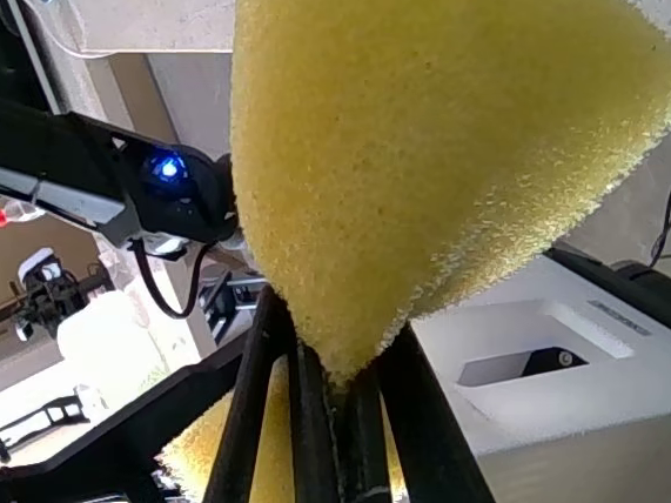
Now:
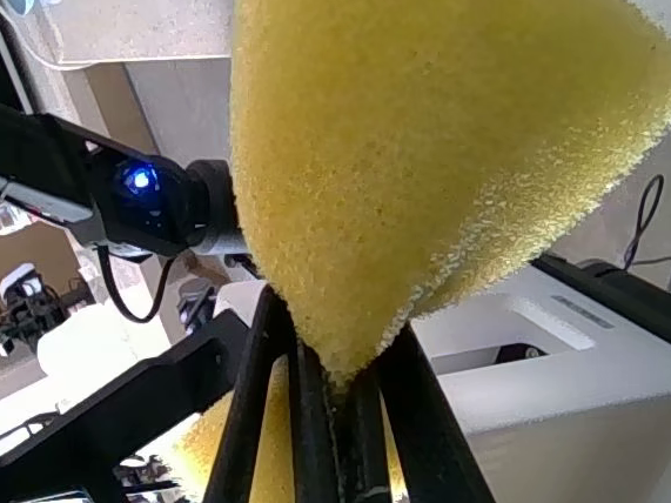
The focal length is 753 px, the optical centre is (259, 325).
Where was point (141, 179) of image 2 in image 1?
[169, 167]
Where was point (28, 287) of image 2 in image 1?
[48, 271]
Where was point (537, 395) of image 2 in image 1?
[578, 407]
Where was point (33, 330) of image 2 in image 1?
[52, 315]
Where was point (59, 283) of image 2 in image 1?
[78, 268]
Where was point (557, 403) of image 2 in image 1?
[599, 417]
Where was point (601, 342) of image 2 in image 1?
[639, 351]
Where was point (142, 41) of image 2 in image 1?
[168, 32]
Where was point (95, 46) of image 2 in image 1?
[120, 35]
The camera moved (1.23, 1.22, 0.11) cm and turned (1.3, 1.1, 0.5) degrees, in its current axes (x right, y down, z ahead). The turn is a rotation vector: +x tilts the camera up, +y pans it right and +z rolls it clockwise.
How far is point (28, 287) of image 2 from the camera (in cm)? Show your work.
Same point in image 1: (48, 271)
Lens distortion: small
Corrected for the turn = (48, 271) rotated by (-1.3, -1.1, -0.5) degrees = (32, 290)
Disparity in x = 32 - 28 = 4 px, too small to triangulate
Estimated depth: about 270.9 cm
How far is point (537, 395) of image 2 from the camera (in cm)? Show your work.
Same point in image 1: (578, 407)
Lens distortion: small
Corrected for the turn = (578, 407) rotated by (-1.3, -1.1, -0.5) degrees = (563, 421)
Disparity in x = 563 - 537 = 26 px
Pixels from centre = 563 - 259 = 304 px
Depth = (focal length * move right - pixels from centre * move ahead) / disparity = (753 * 1.23 - 304 * 0.11) / 26 = (926.19 - 33.44) / 26 = 892.75 / 26 = 34.3 cm
